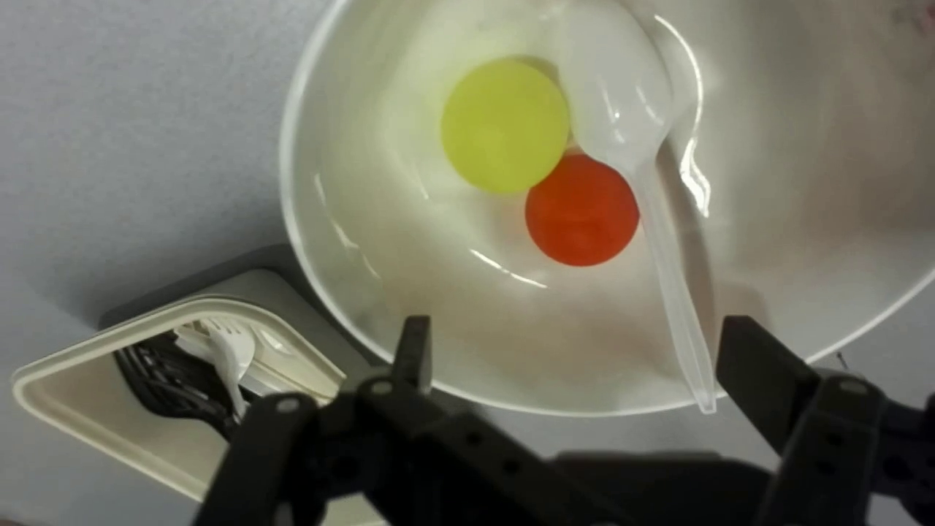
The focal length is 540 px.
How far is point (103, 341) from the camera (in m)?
0.216
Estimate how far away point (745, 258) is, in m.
0.202
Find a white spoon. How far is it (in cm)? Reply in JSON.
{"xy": [611, 70], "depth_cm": 16.8}
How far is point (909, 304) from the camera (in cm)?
27.4
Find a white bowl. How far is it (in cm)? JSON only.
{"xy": [575, 338], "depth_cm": 23.8}
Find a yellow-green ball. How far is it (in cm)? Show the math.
Location: (505, 119)
Edges: (464, 177), (546, 76)
Apparent size = √((546 − 464)² + (177 − 76)²) = 130 px
Actual size ≈ 4.1 cm
Depth = focal length × actual size / apparent size = 540 × 4.1 / 130 = 17.0 cm
